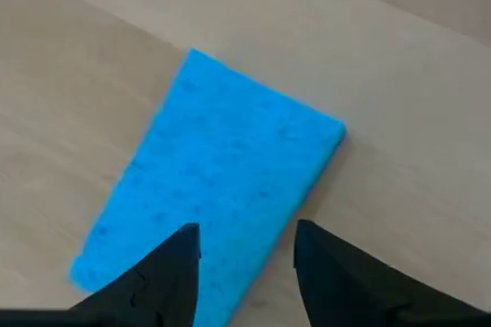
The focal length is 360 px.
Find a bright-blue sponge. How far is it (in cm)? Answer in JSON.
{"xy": [236, 150], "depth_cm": 12.5}
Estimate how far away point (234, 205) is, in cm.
12.4
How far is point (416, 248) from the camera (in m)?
0.122
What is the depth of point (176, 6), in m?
0.151
